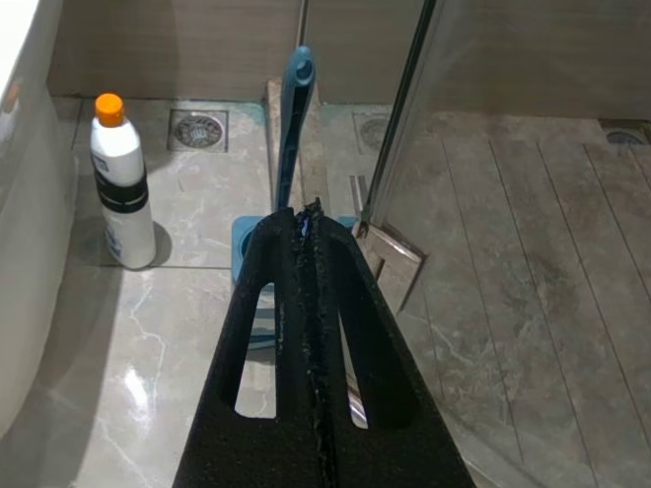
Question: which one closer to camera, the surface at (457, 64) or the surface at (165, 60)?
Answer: surface at (457, 64)

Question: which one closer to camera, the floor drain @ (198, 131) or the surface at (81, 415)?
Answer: surface at (81, 415)

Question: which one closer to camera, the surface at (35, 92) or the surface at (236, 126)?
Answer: surface at (35, 92)

